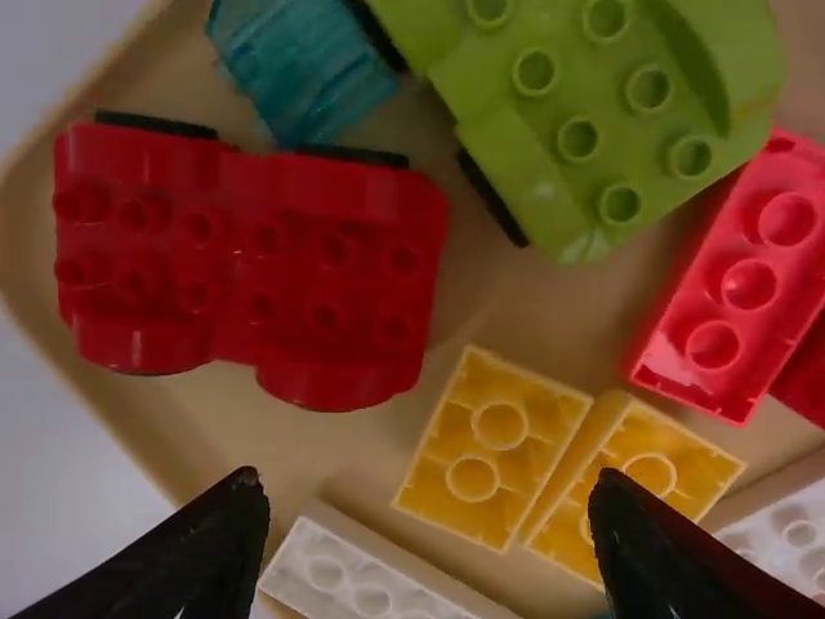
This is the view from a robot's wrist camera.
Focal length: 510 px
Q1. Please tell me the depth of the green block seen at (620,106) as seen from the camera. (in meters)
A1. about 0.104 meters

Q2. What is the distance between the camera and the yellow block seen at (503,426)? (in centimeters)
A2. about 12.4 centimeters

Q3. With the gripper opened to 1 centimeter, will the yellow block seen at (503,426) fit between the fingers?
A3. no

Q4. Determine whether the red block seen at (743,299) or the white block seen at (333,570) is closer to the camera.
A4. the red block

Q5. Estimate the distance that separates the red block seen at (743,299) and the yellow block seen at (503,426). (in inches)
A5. about 2.6 inches

